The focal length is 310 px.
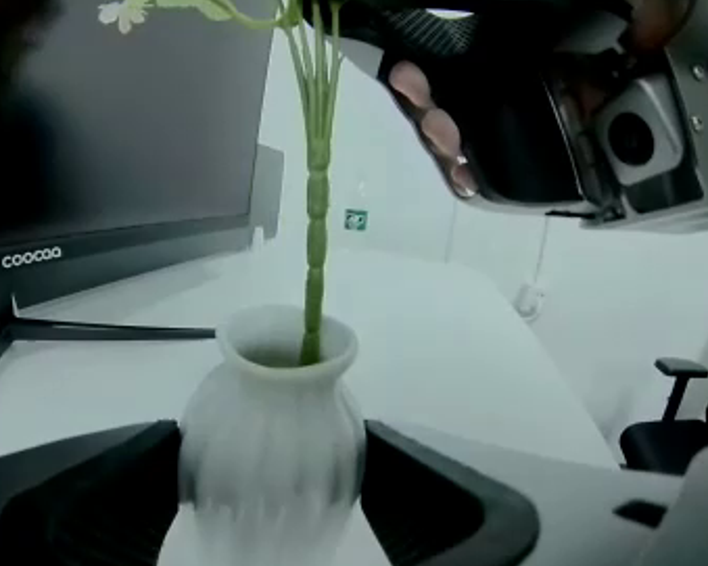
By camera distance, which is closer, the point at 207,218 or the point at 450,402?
the point at 450,402

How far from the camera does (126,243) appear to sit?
0.724ft

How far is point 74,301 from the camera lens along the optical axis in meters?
0.269

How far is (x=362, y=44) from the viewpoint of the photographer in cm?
9.7

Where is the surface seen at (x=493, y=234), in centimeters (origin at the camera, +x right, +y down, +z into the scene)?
(44.8, -14.9, 100.6)

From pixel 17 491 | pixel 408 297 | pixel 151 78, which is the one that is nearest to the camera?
pixel 17 491

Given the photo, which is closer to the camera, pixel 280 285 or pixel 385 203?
pixel 280 285

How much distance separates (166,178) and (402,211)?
868 mm

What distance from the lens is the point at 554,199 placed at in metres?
0.117

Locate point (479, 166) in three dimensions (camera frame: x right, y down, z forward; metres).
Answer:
(0.047, -0.042, 0.112)

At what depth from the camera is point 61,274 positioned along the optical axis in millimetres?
256

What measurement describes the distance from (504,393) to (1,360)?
466 millimetres

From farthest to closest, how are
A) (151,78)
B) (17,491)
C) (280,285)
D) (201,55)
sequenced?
(280,285), (201,55), (151,78), (17,491)

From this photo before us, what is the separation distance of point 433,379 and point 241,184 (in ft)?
1.071

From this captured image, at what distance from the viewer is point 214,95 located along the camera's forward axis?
277mm

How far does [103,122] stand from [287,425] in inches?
9.46

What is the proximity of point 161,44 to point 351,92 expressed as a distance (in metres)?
0.902

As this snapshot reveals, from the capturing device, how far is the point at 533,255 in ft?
3.267

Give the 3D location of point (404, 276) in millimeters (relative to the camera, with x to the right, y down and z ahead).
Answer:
(111, -14, 712)

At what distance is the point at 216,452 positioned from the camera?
6.6 cm

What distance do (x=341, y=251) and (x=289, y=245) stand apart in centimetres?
14.4

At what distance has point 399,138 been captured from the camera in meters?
0.986

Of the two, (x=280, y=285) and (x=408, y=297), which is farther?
(x=408, y=297)
